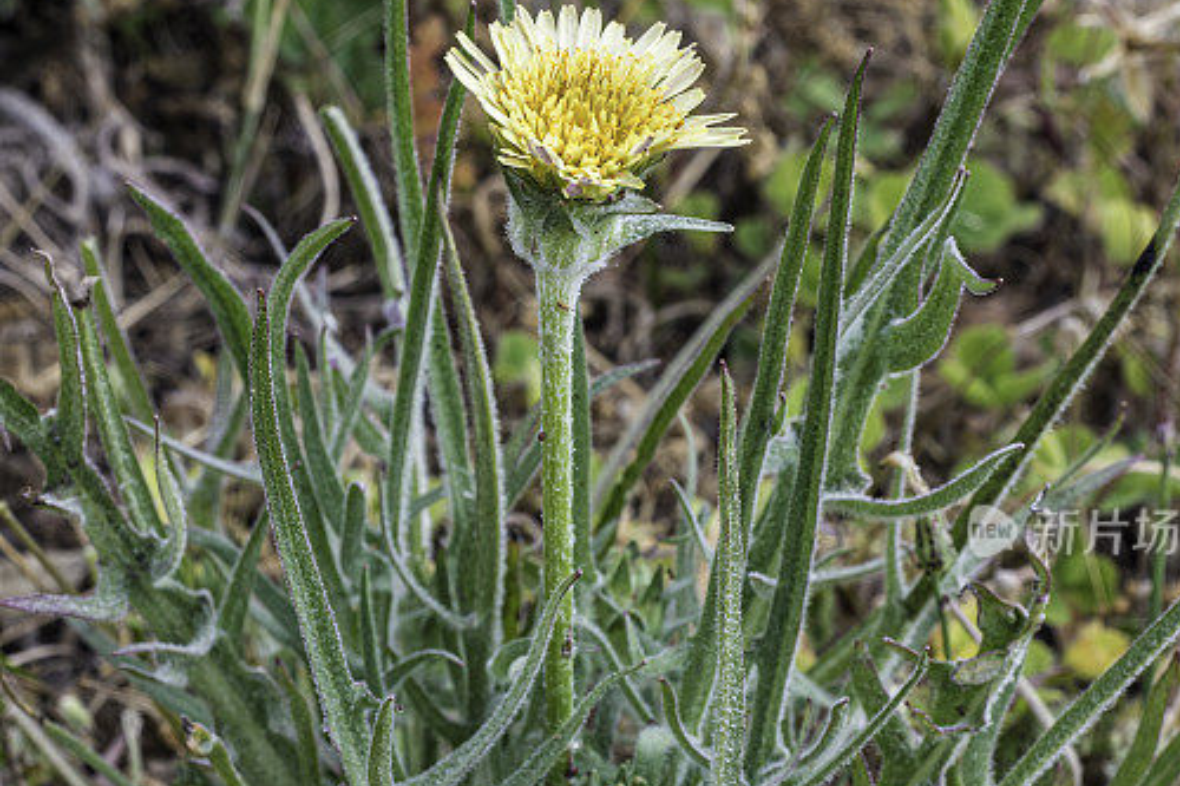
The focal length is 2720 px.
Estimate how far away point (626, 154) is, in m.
0.298
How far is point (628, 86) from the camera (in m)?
0.308
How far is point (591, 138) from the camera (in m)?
0.300
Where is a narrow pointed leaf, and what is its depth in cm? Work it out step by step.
Pixel: (810, 456)
Edge pixels: (754, 768), (860, 67)
Size in pixels = √((860 − 754)² + (768 − 67)²) = 709 px
Actual size ≈ 8.4 cm
Distance = focal length × actual size / size in pixels = 2720 × 8.4 / 709 = 32.2 cm
